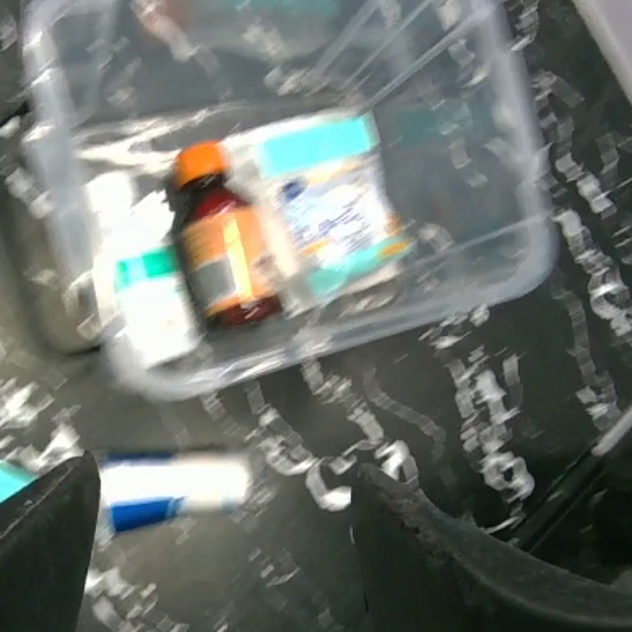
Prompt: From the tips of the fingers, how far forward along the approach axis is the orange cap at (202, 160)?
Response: ~9.1 inches

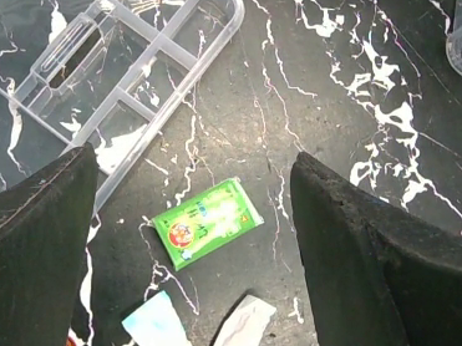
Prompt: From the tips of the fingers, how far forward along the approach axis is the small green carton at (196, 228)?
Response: ~1.9 inches

